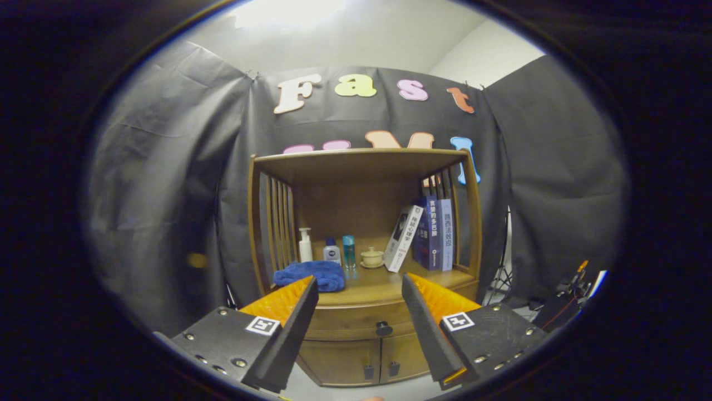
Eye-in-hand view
> Depth comparison between the drawer at (x=356, y=320) and the small white bottle at (x=332, y=251): which is farther? Reply in plain English.
In terms of distance to the camera, between the drawer at (x=356, y=320) and the small white bottle at (x=332, y=251) the larger belongs to the small white bottle.
> What's the distance to the white pump bottle at (x=305, y=245) from the camera position? Reply in plain English.
The z-distance from the camera to the white pump bottle at (x=305, y=245) is 61.9 cm.
> Tell me the distance between the small white bottle at (x=332, y=251) and the white pump bottle at (x=305, y=245). Reply in plain English.
The distance from the small white bottle at (x=332, y=251) to the white pump bottle at (x=305, y=245) is 10.3 cm.
> Which of the table at (x=384, y=287) and the pale lidded cup at (x=372, y=257) is at the greater distance from the camera? Reply in plain English.
Comparing the pale lidded cup at (x=372, y=257) and the table at (x=384, y=287), the more distant object is the pale lidded cup.
> How far is point (x=214, y=239) from where the picture was taken? Reply in plain English.
Point (x=214, y=239) is at a depth of 61.9 cm.
> what is distance between the drawer at (x=356, y=320) and point (x=339, y=259)
Reply in plain English.
The actual distance between the drawer at (x=356, y=320) and point (x=339, y=259) is close to 32.2 cm.
